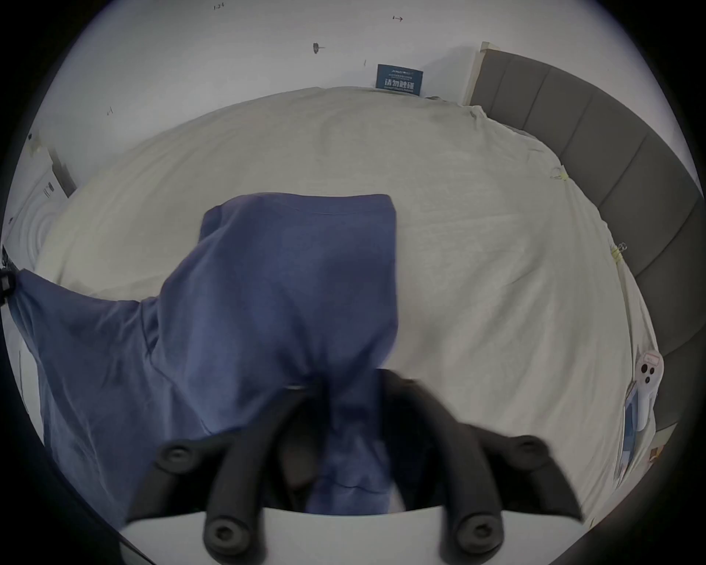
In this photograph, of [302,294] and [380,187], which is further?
[380,187]

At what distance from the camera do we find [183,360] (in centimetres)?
10.0

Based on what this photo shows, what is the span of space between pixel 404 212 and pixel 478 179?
5.14 inches

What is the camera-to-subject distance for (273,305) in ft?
0.40

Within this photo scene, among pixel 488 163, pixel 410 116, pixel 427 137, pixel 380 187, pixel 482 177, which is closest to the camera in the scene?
pixel 380 187

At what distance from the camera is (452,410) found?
98mm

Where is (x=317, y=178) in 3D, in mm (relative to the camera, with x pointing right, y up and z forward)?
(-34, 100, 183)

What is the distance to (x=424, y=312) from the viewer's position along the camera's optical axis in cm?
12.5

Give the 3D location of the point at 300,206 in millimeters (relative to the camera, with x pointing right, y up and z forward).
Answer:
(-42, 61, 156)

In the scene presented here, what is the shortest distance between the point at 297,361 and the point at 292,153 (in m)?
0.22

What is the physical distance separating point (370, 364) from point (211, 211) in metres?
0.18

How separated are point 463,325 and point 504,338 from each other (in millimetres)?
35

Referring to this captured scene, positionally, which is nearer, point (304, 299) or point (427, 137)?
point (304, 299)

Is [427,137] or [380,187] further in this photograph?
[427,137]

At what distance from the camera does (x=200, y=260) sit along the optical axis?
0.421 ft

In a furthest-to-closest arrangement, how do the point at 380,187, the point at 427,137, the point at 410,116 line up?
1. the point at 410,116
2. the point at 427,137
3. the point at 380,187

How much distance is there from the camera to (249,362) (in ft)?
0.35

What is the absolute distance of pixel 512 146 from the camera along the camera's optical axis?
29.5 cm

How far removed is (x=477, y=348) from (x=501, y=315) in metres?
0.03

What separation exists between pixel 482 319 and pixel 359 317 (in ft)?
0.28

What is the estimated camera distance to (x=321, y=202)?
0.521 feet

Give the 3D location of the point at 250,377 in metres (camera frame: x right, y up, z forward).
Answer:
(-0.059, -0.054, 0.103)

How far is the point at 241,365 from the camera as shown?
10.5cm
